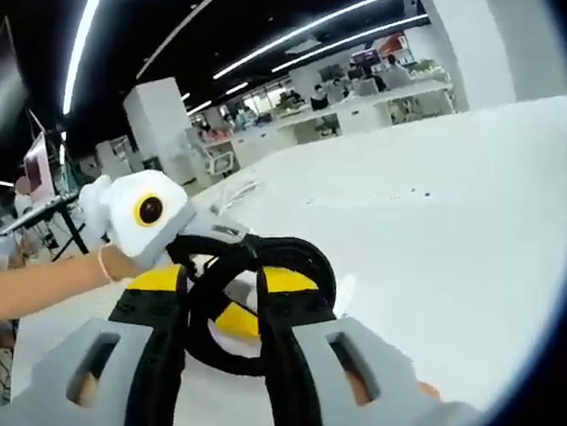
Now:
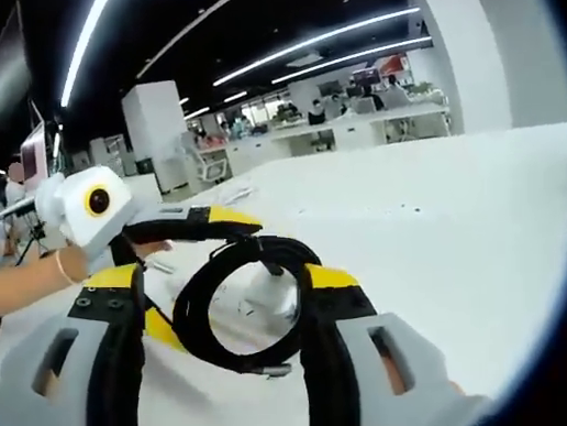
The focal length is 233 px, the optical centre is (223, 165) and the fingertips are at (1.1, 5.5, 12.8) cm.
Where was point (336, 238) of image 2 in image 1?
[345, 229]
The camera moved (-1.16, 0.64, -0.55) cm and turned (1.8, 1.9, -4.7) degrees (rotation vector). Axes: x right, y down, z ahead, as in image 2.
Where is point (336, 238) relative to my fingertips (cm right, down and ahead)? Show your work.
Match in image 1: (345, 229)
Lens distortion: too large to triangulate
Depth by eye ≈ 29.7 cm
Right of the camera ≈ 16.5 cm
Down from the camera ≈ 10.6 cm
From the fingertips = (right, down, depth) - fingertips = (16.5, 10.6, 29.7) - (1.1, 5.5, 12.8) = (15.4, 5.1, 16.9) cm
If I closed now, would that point be between the fingertips? no
